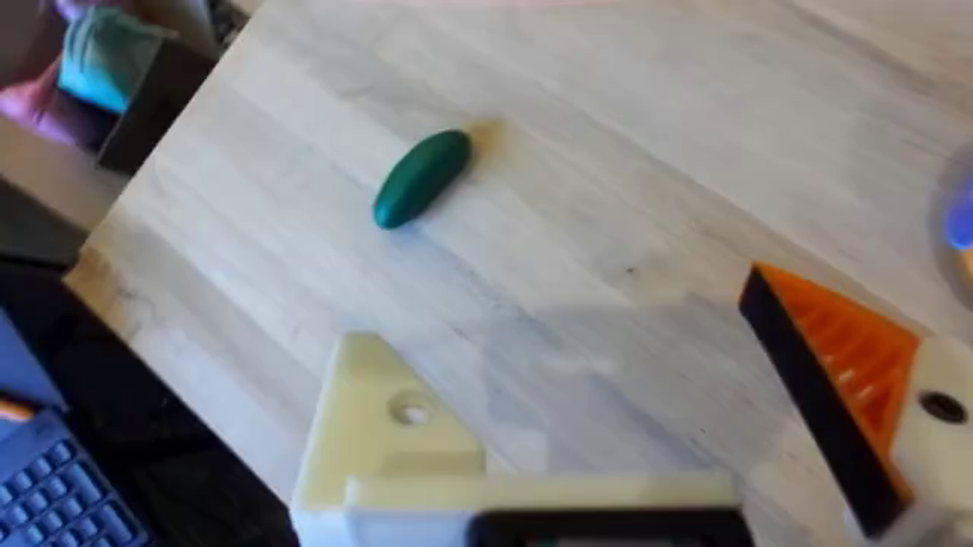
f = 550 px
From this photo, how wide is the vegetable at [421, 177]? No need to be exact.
0.04m

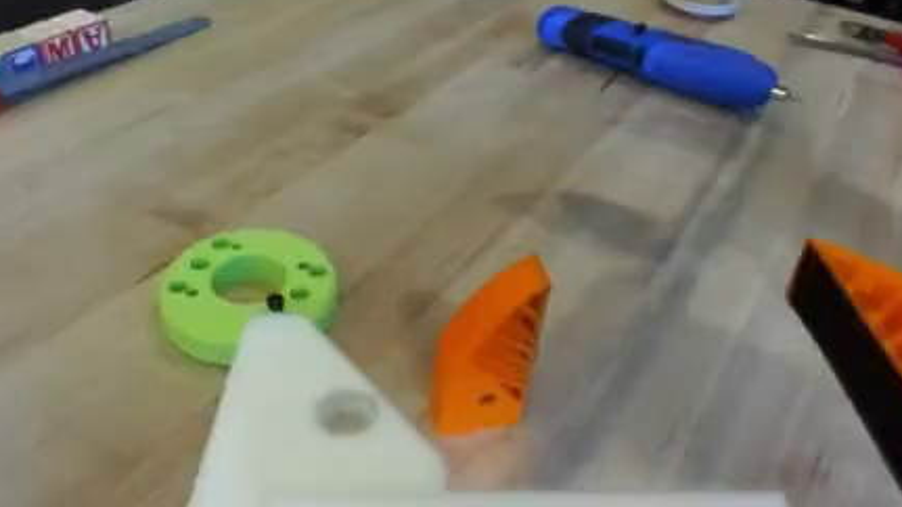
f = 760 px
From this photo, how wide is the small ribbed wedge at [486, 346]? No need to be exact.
0.04m

